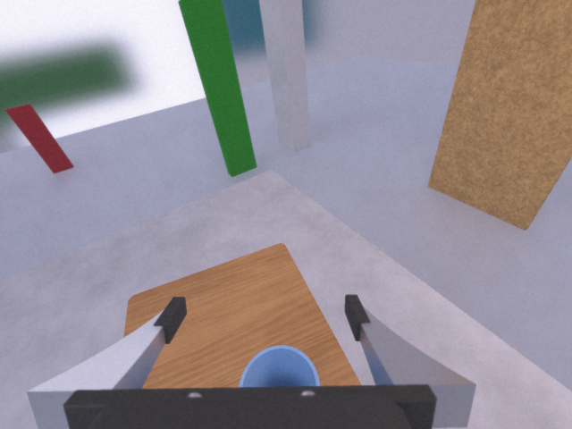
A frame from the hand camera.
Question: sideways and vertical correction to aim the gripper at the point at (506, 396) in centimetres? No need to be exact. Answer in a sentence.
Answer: The planar move that aligns the end effector with the point at (506, 396) is 23 cm to the right and 15 cm down.

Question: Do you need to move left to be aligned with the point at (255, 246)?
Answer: Yes.

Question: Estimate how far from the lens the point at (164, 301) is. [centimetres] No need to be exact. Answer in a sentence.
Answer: The distance from the camera to the point at (164, 301) is 39 cm.

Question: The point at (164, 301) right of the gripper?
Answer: No.

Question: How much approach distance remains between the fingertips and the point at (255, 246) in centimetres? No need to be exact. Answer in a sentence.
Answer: Along where the gripper points, the separation between its tips and the point at (255, 246) is 31 cm.

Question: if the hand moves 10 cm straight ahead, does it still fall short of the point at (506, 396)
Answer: No.

